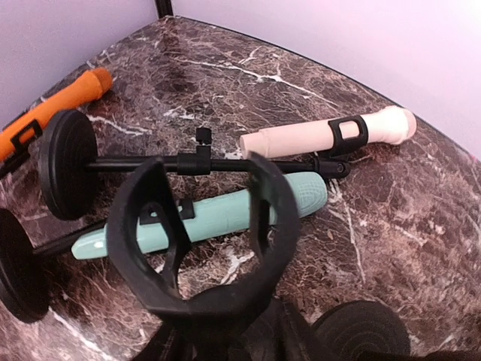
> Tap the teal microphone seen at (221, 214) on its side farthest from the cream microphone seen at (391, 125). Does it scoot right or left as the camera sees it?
Right.
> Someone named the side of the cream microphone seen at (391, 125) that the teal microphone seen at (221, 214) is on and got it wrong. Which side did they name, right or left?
Right.
